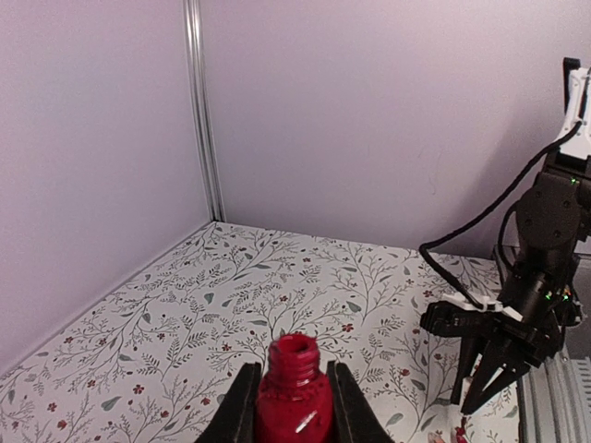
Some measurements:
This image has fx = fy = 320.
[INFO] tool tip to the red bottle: 30 mm.
